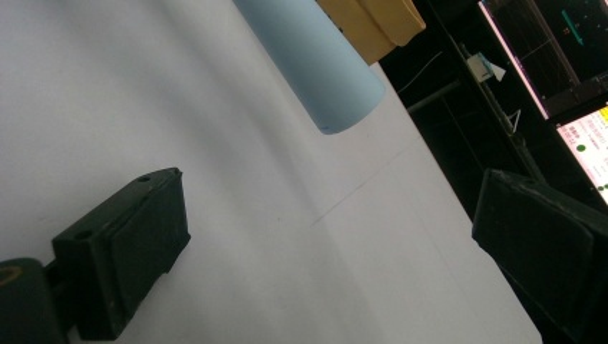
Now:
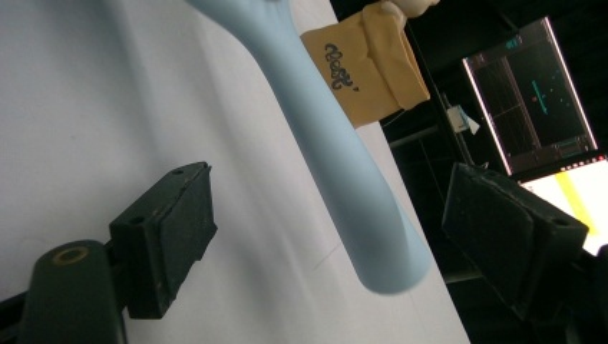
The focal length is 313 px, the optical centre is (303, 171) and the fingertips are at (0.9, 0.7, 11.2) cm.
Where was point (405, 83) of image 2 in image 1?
[391, 12]
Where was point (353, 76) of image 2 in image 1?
[333, 16]
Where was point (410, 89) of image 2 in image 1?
[399, 18]
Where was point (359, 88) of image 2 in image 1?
[342, 28]
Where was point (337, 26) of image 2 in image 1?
out of view
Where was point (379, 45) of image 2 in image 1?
out of view
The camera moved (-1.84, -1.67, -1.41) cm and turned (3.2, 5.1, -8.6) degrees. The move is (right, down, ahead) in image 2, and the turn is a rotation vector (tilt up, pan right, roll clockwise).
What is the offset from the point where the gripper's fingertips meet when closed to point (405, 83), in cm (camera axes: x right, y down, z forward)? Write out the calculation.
Same point in image 1: (391, 12)
Lens distortion: small
With the camera's turn undone = (391, 12) rotated by (-3.2, -5.1, 8.6) degrees = (380, 49)
Parallax in y = 49 - 83 = -34 px
Pixels from centre = 49 - 171 = -122 px
Depth = (focal length * move down - pixels from centre * move ahead) / parallax = (313 * (-1.67) - (-122) * (-1.41)) / (-34) = (-522.71 - 172.02) / (-34) = -694.73 / (-34) = 20.4 cm
Right of the camera = (x - centre x) * depth / focal length = (405 - 303) * 20.4 / 313 = 6.6 cm
Down from the camera = (y - centre y) * depth / focal length = (83 - 171) * 20.4 / 313 = -5.7 cm
Offset = (right, down, depth) - fingertips = (6.6, -5.7, 20.4) - (0.9, 0.7, 11.2) = (5.7, -6.4, 9.2) cm
If I closed now, would that point be between the fingertips? no
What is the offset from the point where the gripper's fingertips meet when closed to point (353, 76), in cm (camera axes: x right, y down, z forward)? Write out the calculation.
Same point in image 1: (333, 16)
Lens distortion: small
With the camera's turn undone = (333, 16) rotated by (-3.2, -5.1, 8.6) degrees = (326, 42)
Parallax in y = 42 - 76 = -34 px
Pixels from centre = 42 - 171 = -129 px
Depth = (focal length * move down - pixels from centre * move ahead) / parallax = (313 * (-1.67) - (-129) * (-1.41)) / (-34) = (-522.71 - 181.89) / (-34) = -704.6 / (-34) = 20.7 cm
Right of the camera = (x - centre x) * depth / focal length = (353 - 303) * 20.7 / 313 = 3.3 cm
Down from the camera = (y - centre y) * depth / focal length = (76 - 171) * 20.7 / 313 = -6.3 cm
Offset = (right, down, depth) - fingertips = (3.3, -6.3, 20.7) - (0.9, 0.7, 11.2) = (2.4, -7.0, 9.5) cm
If I closed now, would that point be between the fingertips? no
